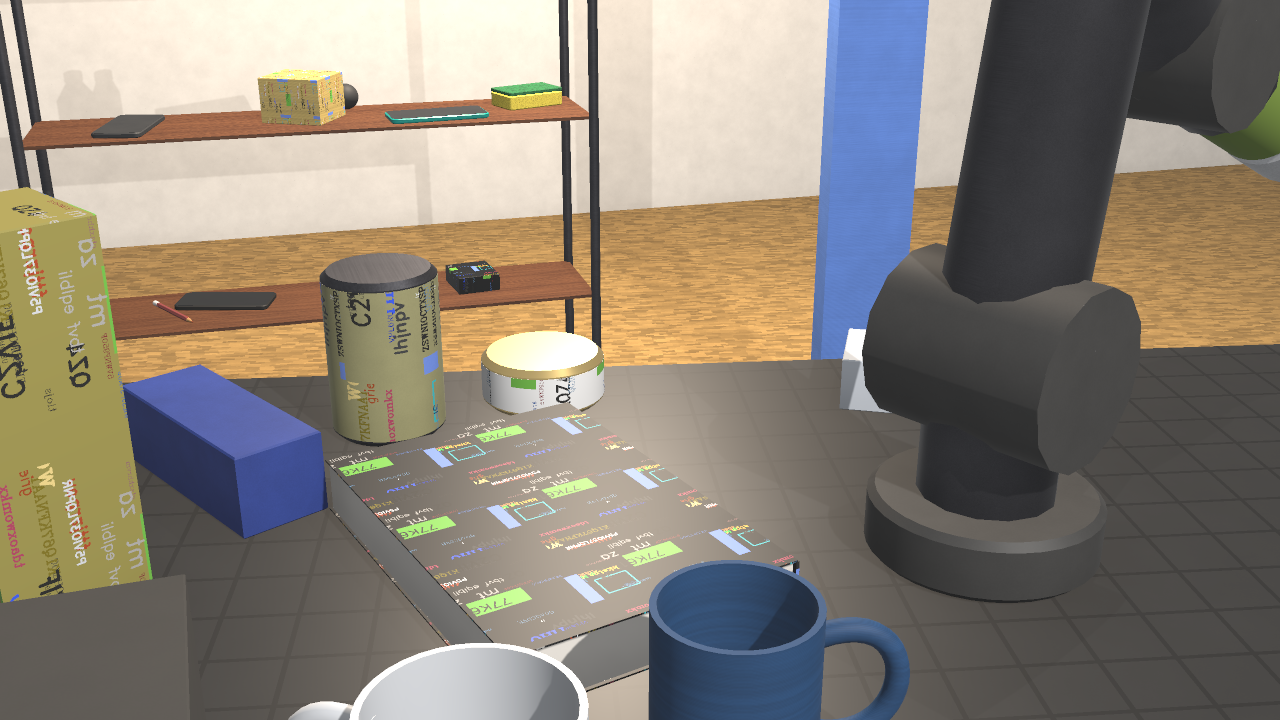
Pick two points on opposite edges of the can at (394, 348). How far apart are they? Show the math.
Physical span ≈ 7.2 cm
Endpoints: (326, 354), (441, 344)
Span in the image = √((441 − 326)² + (354 − 344)²) = 115 px
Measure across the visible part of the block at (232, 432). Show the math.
Physical span ≈ 7.1 cm
Endpoints: (194, 502), (254, 395)
Span in the image = √((254 − 194)² + (502 − 395)²) = 123 px
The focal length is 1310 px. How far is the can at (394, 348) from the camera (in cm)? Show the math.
Distance from the camera = focal length × physical span ÷ span in the image = 1310 × 7.2 ÷ 115 = 82.0 cm
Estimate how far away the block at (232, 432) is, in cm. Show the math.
Distance from the camera = focal length × physical span ÷ span in the image = 1310 × 7.1 ÷ 123 = 75.6 cm
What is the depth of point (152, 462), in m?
0.798
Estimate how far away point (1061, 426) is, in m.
0.635
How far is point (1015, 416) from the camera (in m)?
0.626
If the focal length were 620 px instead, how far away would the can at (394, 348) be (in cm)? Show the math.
Distance from the camera = focal length × physical span ÷ span in the image = 620 × 7.2 ÷ 115 = 38.8 cm
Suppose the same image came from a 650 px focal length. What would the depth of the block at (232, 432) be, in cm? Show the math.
Distance from the camera = focal length × physical span ÷ span in the image = 650 × 7.1 ÷ 123 = 37.5 cm
